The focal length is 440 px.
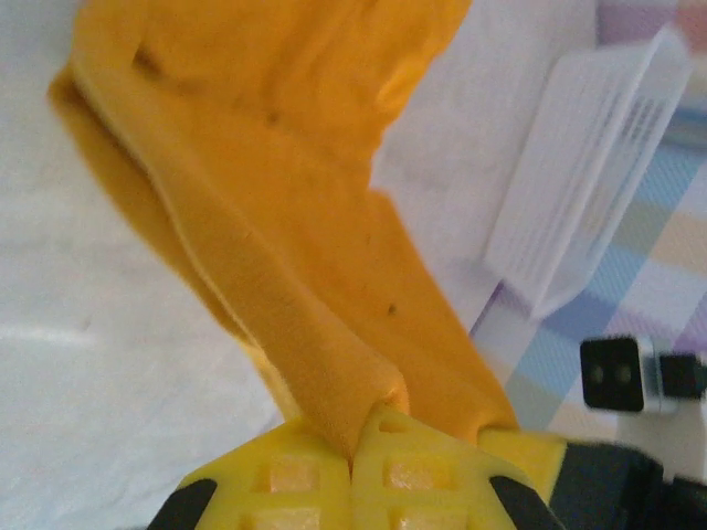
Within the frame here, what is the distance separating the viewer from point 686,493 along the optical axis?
0.188 meters

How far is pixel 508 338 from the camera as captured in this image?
76.5cm

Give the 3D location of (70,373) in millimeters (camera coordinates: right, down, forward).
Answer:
(-158, 61, 245)

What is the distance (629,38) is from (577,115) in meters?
0.206

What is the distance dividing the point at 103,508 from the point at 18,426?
0.363 feet

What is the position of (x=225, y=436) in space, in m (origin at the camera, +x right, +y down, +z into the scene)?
(-0.105, 0.147, 0.373)

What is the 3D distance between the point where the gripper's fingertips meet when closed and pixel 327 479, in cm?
3.0

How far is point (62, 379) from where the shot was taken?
243mm

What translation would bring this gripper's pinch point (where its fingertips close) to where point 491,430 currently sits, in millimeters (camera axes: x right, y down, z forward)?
(66, 40, 106)

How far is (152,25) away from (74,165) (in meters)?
0.073

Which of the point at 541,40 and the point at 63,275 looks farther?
the point at 541,40

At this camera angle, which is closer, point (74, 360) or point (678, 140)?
point (74, 360)

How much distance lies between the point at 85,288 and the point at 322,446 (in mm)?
210

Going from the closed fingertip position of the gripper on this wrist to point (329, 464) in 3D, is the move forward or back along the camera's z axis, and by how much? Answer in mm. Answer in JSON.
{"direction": "back", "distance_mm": 26}

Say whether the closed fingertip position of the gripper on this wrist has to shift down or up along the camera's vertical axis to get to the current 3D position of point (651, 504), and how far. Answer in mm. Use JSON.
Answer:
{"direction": "down", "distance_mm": 70}

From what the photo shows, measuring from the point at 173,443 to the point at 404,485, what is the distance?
0.314 m

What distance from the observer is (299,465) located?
7.1 centimetres

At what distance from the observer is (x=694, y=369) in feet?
0.699

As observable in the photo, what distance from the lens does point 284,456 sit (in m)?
0.070

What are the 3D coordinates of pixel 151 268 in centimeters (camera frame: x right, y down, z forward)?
(-11.5, 0.1, 25.4)

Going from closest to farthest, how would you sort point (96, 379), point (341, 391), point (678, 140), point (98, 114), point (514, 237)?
point (341, 391) → point (98, 114) → point (96, 379) → point (514, 237) → point (678, 140)

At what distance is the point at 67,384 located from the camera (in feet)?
0.811

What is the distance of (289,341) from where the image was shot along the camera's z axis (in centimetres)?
9.4

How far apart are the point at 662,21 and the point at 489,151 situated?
11.49 inches

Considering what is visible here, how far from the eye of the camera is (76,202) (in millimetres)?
210

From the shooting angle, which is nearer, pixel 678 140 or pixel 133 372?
pixel 133 372

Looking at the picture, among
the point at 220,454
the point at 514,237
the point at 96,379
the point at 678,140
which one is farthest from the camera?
the point at 678,140
